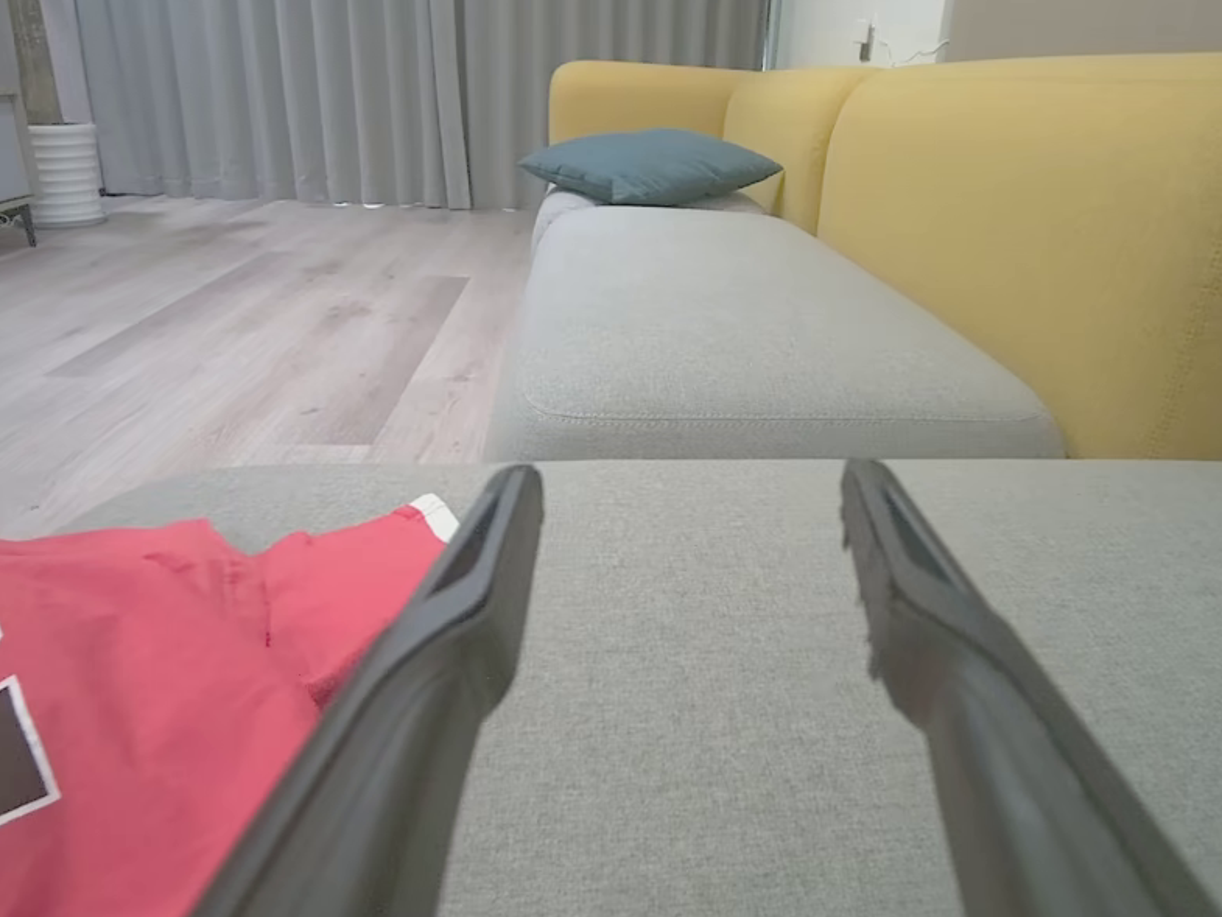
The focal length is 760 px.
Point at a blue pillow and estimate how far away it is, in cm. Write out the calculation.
Position in the image: (656, 165)
Endpoints: (522, 167), (780, 167)
Size in pixels = 780 − 522 = 258 px
Actual size ≈ 63.7 cm
Depth = focal length × actual size / size in pixels = 760 × 63.7 / 258 = 187.6 cm
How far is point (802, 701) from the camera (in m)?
0.301
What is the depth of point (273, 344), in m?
1.731
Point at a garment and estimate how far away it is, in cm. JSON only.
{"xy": [5, 718], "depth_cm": 21.4}
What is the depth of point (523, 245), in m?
2.922
